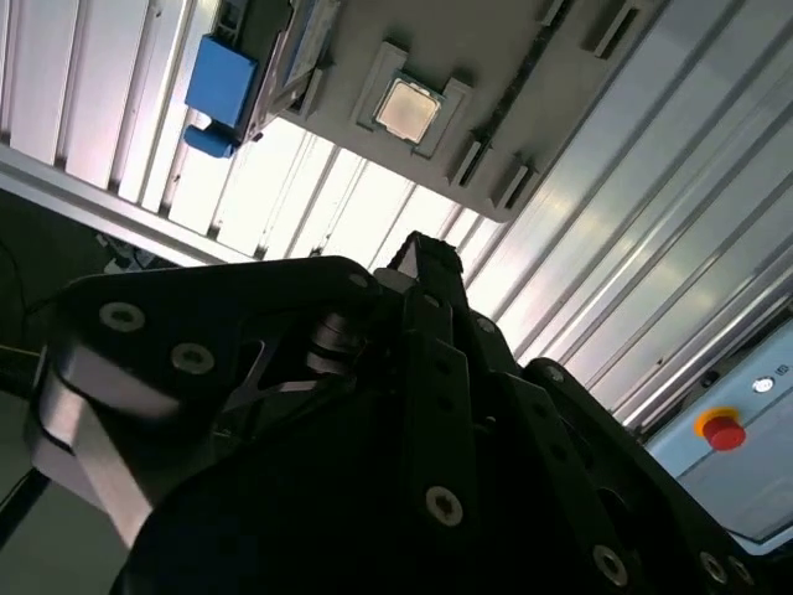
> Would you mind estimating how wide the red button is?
2.7 cm
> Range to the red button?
40.1 cm
